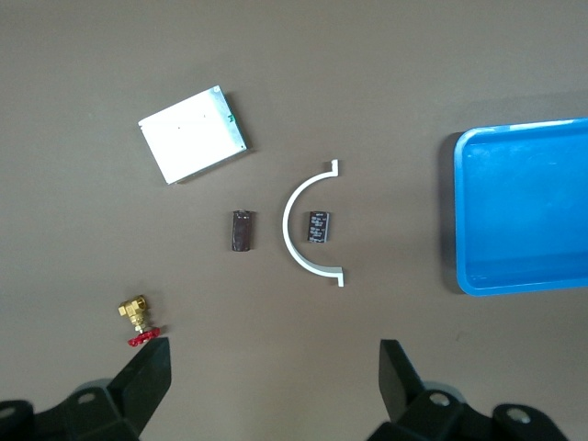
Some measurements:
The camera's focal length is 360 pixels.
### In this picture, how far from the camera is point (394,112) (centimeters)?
55.2

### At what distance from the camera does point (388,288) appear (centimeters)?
59.4

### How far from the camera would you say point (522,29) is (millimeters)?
535

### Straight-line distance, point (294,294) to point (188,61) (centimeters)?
40.2

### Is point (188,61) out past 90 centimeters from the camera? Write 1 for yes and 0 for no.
0

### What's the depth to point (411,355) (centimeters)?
61.3

